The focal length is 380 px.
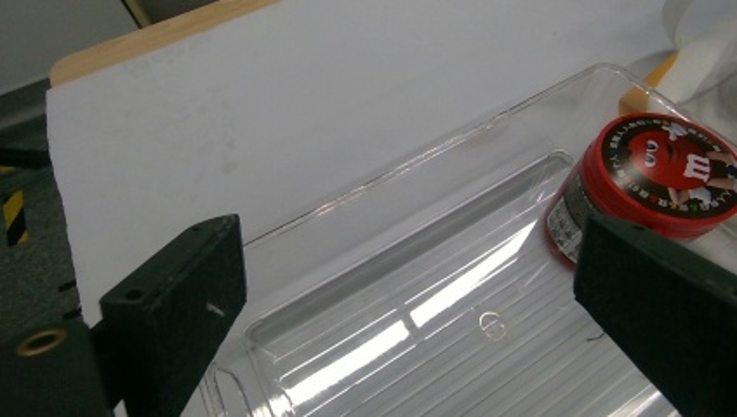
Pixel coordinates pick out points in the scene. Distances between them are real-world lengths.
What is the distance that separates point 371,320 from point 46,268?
1102 mm

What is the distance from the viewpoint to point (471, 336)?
0.213 m

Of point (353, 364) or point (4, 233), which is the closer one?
point (353, 364)

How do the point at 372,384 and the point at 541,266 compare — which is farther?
the point at 541,266

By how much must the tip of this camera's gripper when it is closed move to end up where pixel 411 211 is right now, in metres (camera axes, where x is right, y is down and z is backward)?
(0.019, -0.006, -0.145)

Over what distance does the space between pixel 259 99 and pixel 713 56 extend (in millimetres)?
324

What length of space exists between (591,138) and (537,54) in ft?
0.335

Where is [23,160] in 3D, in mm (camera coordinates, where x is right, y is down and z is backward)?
(-972, -136, -1054)

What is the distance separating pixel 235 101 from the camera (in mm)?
325

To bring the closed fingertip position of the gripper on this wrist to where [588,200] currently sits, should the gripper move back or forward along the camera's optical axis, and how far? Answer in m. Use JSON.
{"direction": "forward", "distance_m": 0.071}

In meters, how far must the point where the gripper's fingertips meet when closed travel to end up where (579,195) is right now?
0.124

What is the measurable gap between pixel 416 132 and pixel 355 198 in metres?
0.076

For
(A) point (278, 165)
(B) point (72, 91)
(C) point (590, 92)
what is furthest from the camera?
(B) point (72, 91)

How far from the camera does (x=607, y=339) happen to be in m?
0.207

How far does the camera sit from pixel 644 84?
0.664 ft

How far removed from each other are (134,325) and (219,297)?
0.070ft

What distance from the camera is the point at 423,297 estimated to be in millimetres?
226

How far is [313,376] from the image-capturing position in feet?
0.683

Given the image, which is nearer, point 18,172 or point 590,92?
point 590,92

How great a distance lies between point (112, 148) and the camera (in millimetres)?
307

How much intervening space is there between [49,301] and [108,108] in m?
0.848

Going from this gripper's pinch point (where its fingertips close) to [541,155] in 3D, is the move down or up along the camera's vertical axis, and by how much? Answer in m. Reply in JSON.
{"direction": "up", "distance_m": 0.046}

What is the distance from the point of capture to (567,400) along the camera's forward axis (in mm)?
194

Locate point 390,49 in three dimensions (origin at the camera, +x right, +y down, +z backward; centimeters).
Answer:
(2.0, -14.7, -34.6)

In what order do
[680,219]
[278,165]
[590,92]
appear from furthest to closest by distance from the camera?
[278,165] > [590,92] > [680,219]

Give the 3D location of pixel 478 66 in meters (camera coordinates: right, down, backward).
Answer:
(0.096, -0.124, -0.328)

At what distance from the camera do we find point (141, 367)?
0.208ft
